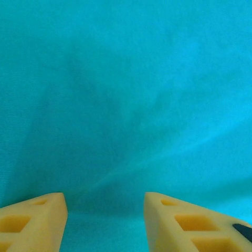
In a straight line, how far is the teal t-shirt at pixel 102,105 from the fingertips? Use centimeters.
4.5 centimeters.
